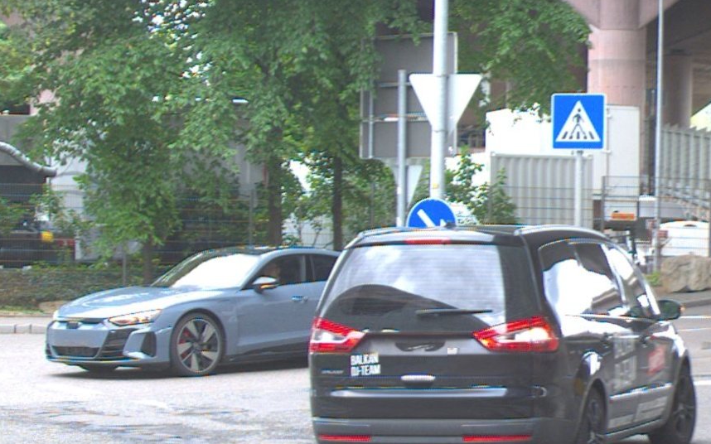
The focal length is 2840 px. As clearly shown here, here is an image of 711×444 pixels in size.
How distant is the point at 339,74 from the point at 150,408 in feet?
71.4

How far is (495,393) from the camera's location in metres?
17.7

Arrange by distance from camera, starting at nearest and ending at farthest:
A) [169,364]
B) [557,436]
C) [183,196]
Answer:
[557,436] < [169,364] < [183,196]

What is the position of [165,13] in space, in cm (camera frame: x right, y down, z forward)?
(-314, -343, 4742)

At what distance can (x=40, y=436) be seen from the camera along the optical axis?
2341 centimetres

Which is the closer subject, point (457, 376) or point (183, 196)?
point (457, 376)

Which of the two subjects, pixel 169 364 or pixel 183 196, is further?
pixel 183 196

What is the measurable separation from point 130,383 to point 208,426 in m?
6.24

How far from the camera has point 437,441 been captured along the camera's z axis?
17787 millimetres

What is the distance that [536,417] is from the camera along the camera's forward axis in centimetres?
1775

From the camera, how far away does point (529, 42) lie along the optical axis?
4494 centimetres

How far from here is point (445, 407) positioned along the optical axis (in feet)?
58.4

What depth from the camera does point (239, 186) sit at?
156ft

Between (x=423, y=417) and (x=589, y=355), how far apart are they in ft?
3.67

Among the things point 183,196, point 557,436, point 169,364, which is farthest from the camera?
point 183,196

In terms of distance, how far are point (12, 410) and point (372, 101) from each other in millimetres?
21447

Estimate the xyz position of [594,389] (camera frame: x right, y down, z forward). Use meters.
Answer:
(1.50, 1.05, 17.77)

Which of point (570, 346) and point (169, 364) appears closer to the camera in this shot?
point (570, 346)

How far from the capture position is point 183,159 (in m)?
47.8

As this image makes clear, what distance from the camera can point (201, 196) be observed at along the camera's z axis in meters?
52.8

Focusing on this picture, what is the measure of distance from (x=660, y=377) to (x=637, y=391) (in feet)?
2.10

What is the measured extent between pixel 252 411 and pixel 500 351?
8.74m

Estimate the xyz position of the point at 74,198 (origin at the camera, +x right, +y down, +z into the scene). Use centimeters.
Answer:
(-534, -44, 5434)
